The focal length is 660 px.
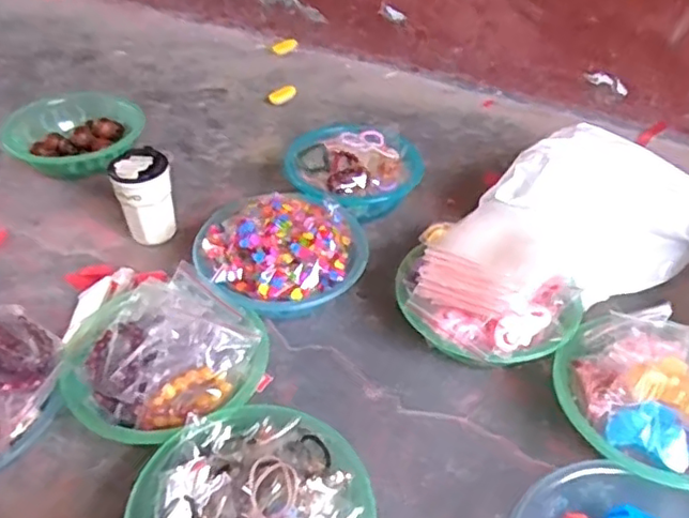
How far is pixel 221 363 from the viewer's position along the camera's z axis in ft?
2.581

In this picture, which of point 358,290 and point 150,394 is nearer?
point 150,394

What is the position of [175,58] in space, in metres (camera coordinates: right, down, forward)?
(-0.404, -0.481, 1.572)

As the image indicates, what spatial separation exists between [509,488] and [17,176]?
0.980 metres

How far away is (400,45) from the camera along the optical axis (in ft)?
4.679

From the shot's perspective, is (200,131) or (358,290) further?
(200,131)

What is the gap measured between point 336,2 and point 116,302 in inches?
33.88

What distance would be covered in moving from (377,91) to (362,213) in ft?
1.635

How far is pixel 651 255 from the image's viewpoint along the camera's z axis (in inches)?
39.77

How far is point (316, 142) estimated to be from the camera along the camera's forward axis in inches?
43.84

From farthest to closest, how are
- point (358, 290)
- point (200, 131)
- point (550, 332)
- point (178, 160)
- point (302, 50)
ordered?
point (302, 50) > point (200, 131) > point (178, 160) > point (358, 290) > point (550, 332)

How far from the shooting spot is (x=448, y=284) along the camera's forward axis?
81.2cm

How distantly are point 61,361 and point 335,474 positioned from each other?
0.358 metres

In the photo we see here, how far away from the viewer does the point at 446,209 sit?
1.137m

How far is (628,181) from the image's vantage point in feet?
3.429

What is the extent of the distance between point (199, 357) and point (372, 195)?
1.322 feet

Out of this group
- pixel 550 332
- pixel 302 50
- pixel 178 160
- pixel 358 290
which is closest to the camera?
pixel 550 332

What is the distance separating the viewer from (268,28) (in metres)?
1.597

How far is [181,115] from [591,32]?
823 millimetres

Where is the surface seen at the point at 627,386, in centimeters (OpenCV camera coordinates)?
(31.9, 14.4, 73.8)

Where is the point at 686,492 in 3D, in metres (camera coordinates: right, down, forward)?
(0.363, 0.248, 0.695)

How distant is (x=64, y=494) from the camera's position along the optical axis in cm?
74.7

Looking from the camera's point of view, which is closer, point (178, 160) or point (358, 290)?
point (358, 290)
